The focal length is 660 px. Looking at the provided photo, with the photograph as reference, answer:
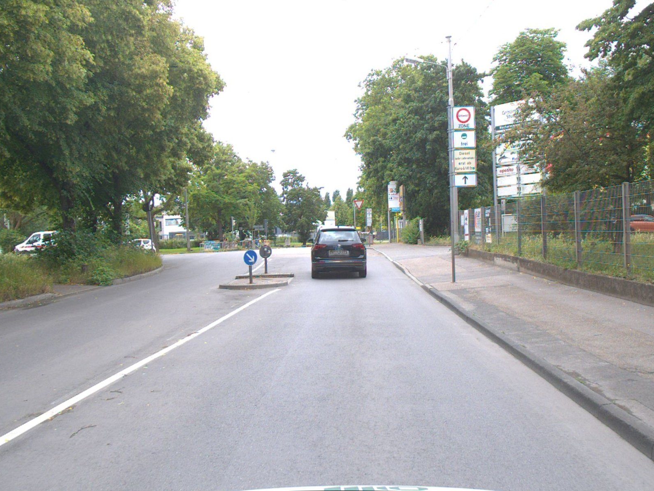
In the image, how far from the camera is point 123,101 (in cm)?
2227

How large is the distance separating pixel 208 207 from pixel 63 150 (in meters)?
51.5

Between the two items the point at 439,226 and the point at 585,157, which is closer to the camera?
the point at 585,157

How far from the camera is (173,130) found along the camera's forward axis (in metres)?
29.5

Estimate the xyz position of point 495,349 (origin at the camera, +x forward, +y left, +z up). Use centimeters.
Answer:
(880, -226, -132)

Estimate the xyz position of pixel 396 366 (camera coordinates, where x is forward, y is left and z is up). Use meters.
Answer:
(7.84, -0.83, -1.37)

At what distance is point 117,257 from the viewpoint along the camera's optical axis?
1025 inches

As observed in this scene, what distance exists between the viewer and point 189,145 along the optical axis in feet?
98.2

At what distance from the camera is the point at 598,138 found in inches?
622

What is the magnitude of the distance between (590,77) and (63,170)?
16374mm

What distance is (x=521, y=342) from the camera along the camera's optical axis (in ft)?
28.4

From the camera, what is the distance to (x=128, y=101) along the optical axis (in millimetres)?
22177

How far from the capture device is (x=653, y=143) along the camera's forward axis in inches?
512

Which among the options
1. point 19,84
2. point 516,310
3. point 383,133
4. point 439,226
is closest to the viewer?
point 516,310

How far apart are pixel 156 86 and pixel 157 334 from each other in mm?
13535

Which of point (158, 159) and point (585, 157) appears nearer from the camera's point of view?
point (585, 157)

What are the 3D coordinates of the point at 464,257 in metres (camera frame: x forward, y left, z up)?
(26.28, -5.53, -0.45)

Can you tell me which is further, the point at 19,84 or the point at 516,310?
the point at 19,84

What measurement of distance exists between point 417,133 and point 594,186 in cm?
2797

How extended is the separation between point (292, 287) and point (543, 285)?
22.1 ft

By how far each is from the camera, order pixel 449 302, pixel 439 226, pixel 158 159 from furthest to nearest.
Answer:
1. pixel 439 226
2. pixel 158 159
3. pixel 449 302

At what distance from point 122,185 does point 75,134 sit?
408 inches

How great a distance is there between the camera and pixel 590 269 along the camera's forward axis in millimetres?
13444
